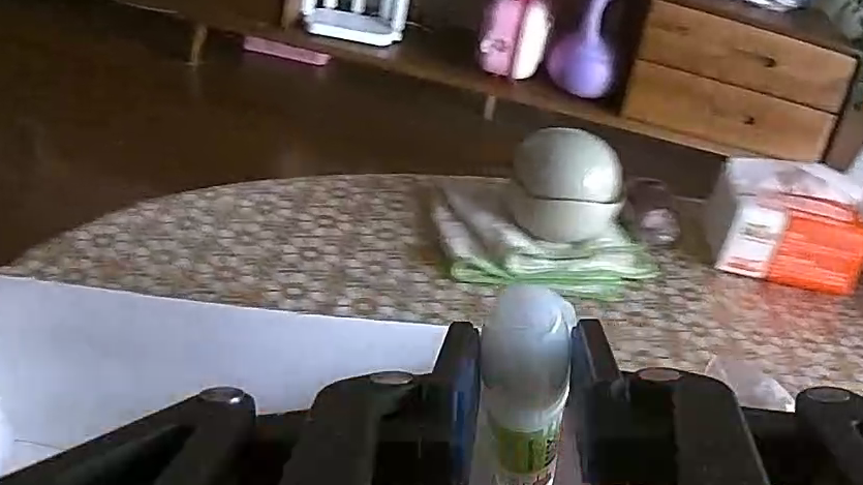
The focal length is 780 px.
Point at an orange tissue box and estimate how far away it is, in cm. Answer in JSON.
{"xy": [787, 223], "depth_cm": 62.0}
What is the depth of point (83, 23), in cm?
202.7
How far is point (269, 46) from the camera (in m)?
2.073
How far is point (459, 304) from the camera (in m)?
0.534
